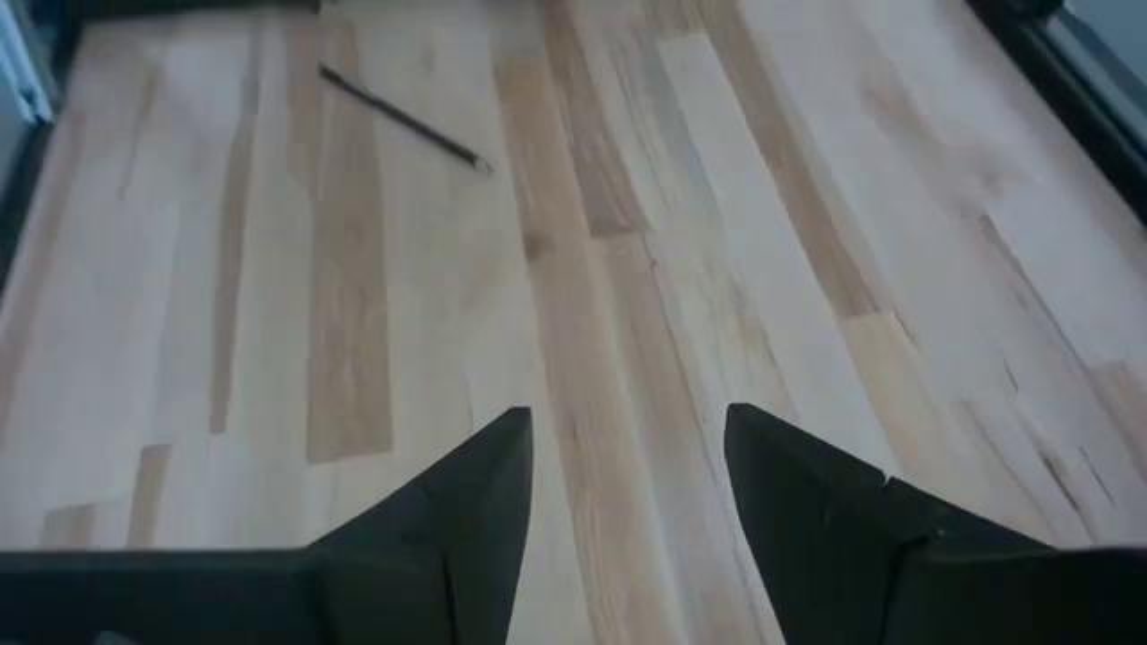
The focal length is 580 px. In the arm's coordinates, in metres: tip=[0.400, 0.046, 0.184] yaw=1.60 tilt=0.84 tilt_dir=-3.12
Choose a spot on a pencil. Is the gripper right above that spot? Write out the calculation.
Pencil: at (332, 77)
Spot straight below the gripper: (592, 552)
Gap right in the image ≈ -0.196 m
Gap up in the image ≈ 0.343 m
Image right, in the arm's axes = (cos(yaw), sin(yaw)) = (cos(1.60), sin(1.60)) = (-0.029, 1.000)
Image up, in the arm's axes = (-sin(yaw), cos(yaw)) = (-1.000, -0.029)
Move = gap right × image right + gap up × image up = -0.196 × (-0.029, 1.000) + 0.343 × (-1.000, -0.029) = (-0.337, -0.206) m
Goal = tip + move = (0.400, 0.046) + (-0.337, -0.206) = (0.063, -0.160) m
Length of the move = √((-0.337)² + (-0.206)²) = 0.395 m
Lined up (within 0.02 m)? 0.395 ≥ 0.02, so no
